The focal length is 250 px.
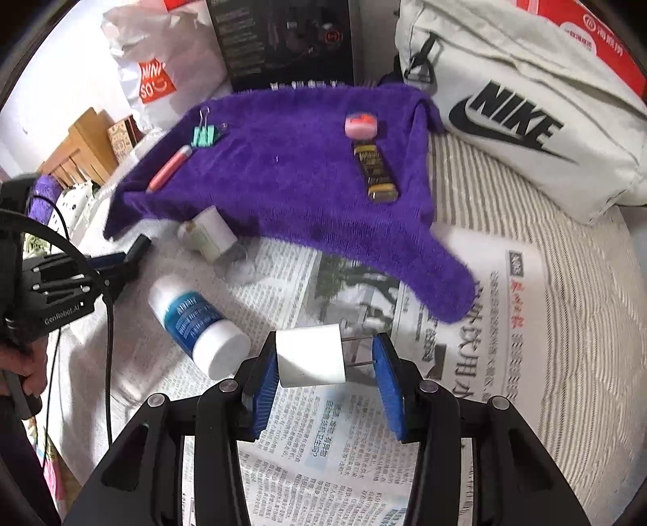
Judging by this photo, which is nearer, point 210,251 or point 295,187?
point 210,251

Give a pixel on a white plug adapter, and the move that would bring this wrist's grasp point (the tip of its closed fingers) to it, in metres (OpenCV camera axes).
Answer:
(310, 357), offset (-0.008, -0.003, -0.031)

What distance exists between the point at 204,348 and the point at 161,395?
0.182 feet

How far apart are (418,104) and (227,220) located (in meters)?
0.218

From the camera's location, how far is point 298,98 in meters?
0.255

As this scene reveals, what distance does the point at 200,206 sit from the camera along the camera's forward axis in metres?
0.170

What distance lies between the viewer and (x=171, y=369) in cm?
14.5

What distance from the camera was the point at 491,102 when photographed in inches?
6.13

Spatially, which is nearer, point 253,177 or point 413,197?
point 413,197

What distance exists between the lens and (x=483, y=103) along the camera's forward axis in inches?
6.38

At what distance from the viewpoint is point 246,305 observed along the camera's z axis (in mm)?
164

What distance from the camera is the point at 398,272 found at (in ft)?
0.502

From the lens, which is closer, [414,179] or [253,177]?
[414,179]

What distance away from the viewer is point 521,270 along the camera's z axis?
0.143m

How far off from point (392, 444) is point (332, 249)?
0.130 m

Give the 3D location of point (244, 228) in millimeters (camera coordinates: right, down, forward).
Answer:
(-64, -36, 179)

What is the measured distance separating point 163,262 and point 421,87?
319mm

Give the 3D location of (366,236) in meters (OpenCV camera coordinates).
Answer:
(0.023, -0.024, 0.147)
